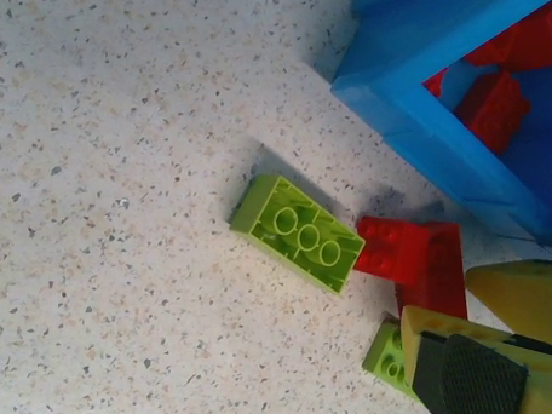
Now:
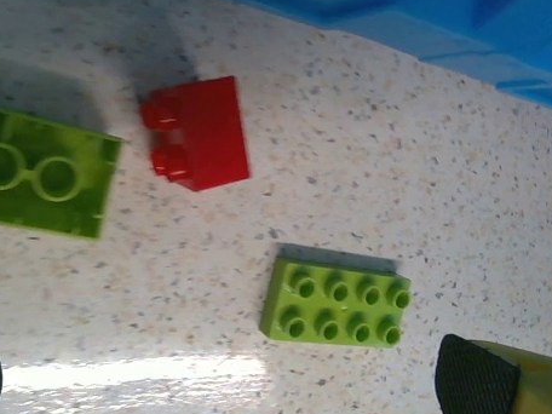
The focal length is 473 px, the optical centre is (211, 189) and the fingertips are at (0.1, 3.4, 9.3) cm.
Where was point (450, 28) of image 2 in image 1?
[530, 226]
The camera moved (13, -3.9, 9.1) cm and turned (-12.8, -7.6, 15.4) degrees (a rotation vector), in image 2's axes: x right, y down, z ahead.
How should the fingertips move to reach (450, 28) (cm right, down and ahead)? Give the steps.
In image 1: (530, 226)
Lens distortion: small
Without the rotation = (530, 226) rotated by (12.8, 7.6, -15.4) degrees = (625, 11)
Disparity in x = 625 - 450 = 175 px
Pixels from centre = 625 - 211 = 414 px
Depth = (focal length × move right - pixels from centre × move ahead) / disparity = (473 × 13 - 414 × 9.1) / 175 = (6149 - 3767.4) / 175 = 2381.6 / 175 = 13.6 cm
Right of the camera = (x - centre x) × depth / focal length = (450 - 211) × 13.6 / 473 = 6.9 cm
Down from the camera = (y - centre y) × depth / focal length = (28 - 189) × 13.6 / 473 = -4.6 cm
From the fingertips = (right, down, depth) - fingertips = (6.9, -4.6, 13.6) - (0.1, 3.4, 9.3) = (6.8, -8.0, 4.3) cm
Would the fingertips close on that exact spot? no
